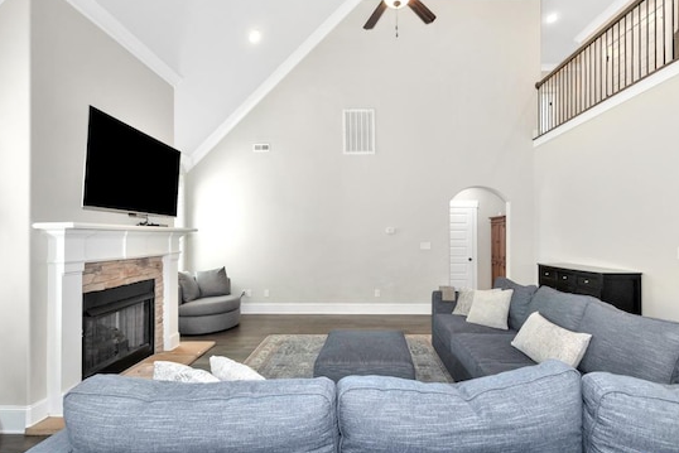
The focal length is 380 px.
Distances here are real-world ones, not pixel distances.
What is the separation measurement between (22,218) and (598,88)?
6336 millimetres

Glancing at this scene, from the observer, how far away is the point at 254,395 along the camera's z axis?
1104 millimetres

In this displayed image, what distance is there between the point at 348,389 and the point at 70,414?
797mm

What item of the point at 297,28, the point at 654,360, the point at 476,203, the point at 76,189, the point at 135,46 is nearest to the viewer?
the point at 654,360

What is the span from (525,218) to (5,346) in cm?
637

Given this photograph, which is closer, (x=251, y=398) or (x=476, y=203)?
(x=251, y=398)

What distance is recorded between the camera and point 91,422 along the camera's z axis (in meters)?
1.10

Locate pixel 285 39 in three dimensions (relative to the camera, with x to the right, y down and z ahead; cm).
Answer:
(-75, -267, 555)

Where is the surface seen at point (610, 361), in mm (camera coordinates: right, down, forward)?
(1512, 754, 2034)

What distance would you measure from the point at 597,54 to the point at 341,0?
3.90 meters

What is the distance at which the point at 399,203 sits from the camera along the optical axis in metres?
6.18

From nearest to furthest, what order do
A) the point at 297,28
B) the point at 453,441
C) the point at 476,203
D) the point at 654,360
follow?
the point at 453,441 < the point at 654,360 < the point at 297,28 < the point at 476,203

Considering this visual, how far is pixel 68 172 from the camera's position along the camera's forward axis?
122 inches

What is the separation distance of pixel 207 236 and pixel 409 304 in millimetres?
3492

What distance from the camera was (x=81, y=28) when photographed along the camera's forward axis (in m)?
3.18

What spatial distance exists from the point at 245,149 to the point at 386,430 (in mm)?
5827

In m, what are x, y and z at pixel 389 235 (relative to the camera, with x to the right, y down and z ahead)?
(0.82, 0.15, 6.18)

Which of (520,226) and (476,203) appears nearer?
(520,226)

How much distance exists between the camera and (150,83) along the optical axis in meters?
4.10

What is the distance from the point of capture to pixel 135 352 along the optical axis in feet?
12.7

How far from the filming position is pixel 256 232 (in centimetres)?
634

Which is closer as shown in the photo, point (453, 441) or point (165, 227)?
point (453, 441)

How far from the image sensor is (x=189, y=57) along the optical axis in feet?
14.5
